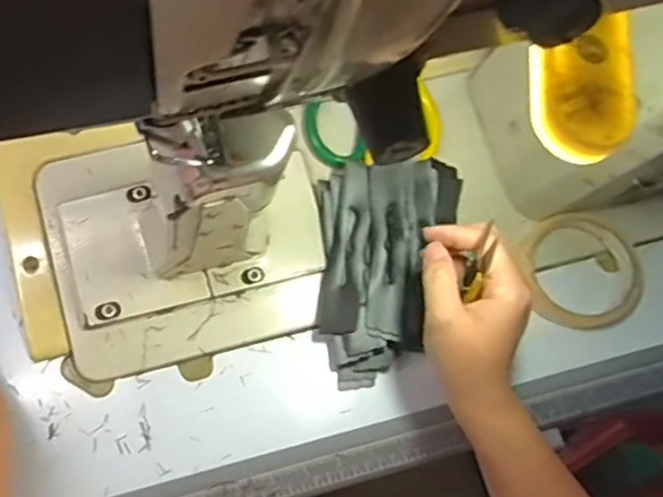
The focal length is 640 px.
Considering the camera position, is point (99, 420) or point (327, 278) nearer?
point (99, 420)

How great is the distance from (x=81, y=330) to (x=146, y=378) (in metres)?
0.060

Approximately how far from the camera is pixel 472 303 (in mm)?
414

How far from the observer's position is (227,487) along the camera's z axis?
44.1 centimetres

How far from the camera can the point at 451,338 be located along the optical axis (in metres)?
0.405

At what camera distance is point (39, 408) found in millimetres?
426

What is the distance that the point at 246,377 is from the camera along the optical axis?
46.9cm

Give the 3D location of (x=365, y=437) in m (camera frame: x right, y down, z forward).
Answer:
(0.024, 0.138, 0.469)

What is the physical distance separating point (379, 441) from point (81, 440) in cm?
21.5

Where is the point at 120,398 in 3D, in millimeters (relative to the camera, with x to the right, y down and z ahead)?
(-153, 109, 442)

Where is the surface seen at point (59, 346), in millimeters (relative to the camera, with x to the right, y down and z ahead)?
(-202, 73, 446)

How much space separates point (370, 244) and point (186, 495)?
227 mm

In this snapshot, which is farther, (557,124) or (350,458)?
(350,458)

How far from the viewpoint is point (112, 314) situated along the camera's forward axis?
1.467 feet

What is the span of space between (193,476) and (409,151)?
0.325m

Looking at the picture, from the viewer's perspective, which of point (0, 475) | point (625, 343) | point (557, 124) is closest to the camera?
point (557, 124)

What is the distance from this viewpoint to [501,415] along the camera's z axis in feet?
1.351

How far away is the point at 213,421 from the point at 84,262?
152 mm

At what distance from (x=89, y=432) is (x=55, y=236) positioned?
15.0 centimetres

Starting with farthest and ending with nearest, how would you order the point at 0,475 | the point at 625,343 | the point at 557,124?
the point at 625,343
the point at 0,475
the point at 557,124

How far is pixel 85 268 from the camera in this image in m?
0.454

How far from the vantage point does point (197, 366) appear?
46.2 centimetres
